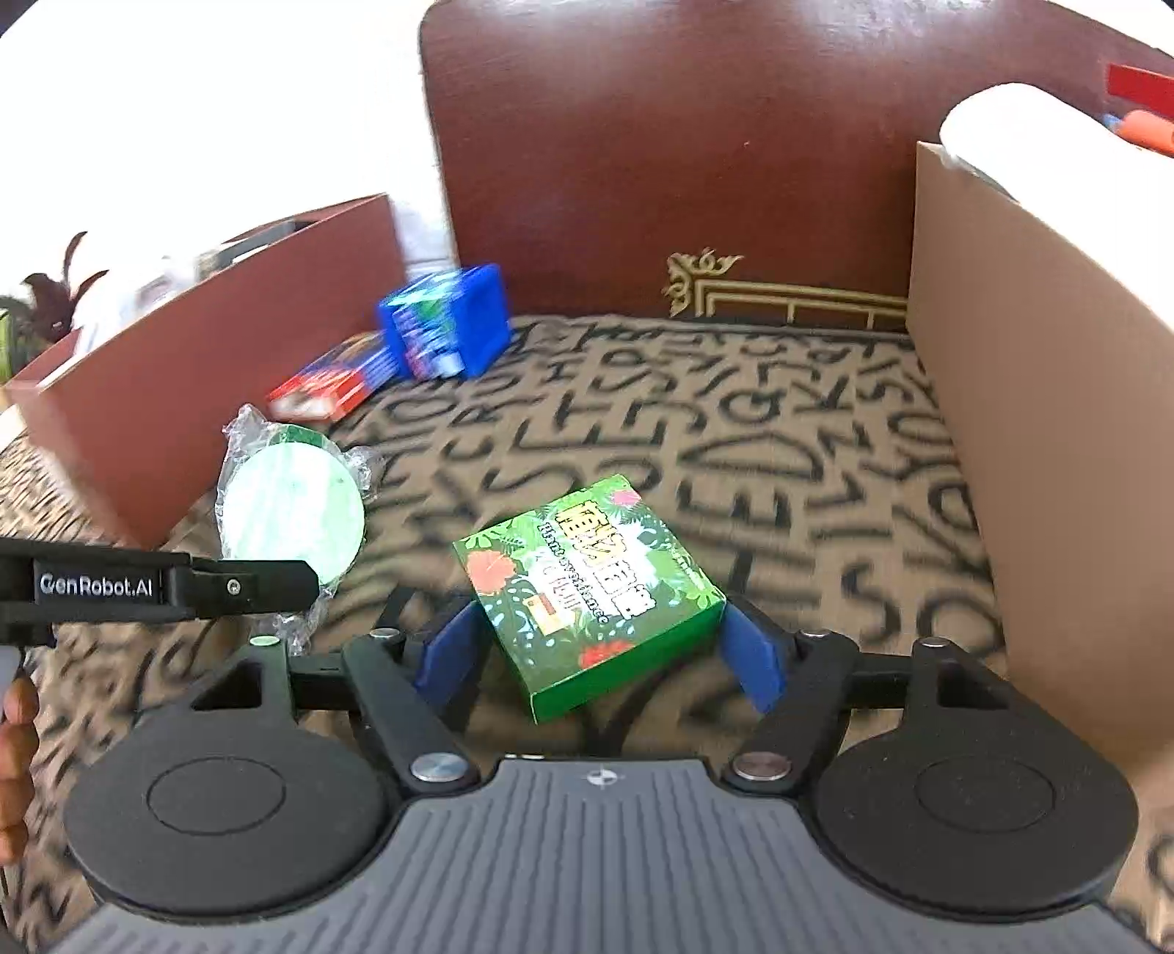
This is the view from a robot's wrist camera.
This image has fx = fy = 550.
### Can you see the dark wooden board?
yep

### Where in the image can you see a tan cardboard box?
column 1043, row 412

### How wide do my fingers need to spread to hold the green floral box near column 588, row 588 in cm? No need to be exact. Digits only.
5

